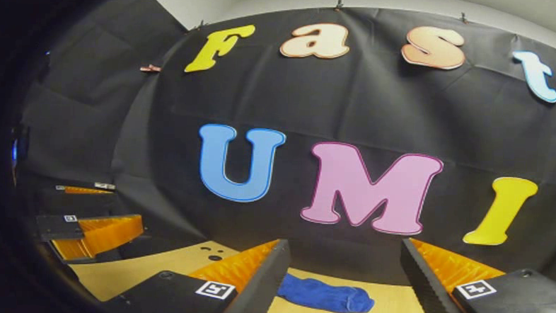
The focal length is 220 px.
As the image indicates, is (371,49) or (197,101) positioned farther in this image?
(197,101)

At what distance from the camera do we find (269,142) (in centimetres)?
65.7

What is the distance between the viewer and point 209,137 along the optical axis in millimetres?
768

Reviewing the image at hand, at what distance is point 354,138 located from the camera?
55.7 centimetres

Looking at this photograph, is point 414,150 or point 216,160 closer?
point 414,150

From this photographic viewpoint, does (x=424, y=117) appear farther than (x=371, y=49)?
No

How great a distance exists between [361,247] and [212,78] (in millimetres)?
861

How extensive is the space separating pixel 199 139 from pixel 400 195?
0.720m

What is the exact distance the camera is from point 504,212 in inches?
13.24

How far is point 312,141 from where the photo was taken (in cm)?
61.2

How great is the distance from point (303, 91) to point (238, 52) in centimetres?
39.1

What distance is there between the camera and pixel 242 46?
2.492 feet

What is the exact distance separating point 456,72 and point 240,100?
72.5 cm

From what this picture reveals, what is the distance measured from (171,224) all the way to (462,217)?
1.082 m

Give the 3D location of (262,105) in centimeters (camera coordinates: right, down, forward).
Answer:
(-5.8, -18.7, 69.0)

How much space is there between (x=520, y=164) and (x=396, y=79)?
0.519 metres

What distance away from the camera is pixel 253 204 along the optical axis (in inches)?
27.73

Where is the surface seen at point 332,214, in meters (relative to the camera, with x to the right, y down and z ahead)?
(0.149, 0.186, 0.576)

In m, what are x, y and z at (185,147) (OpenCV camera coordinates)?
(-0.370, -0.045, 0.766)

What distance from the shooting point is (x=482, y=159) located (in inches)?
15.38

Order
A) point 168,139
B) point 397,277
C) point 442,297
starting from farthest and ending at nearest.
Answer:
point 168,139
point 397,277
point 442,297

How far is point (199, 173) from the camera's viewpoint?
2.603 feet

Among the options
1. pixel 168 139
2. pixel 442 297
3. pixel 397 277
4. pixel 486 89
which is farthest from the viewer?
pixel 168 139
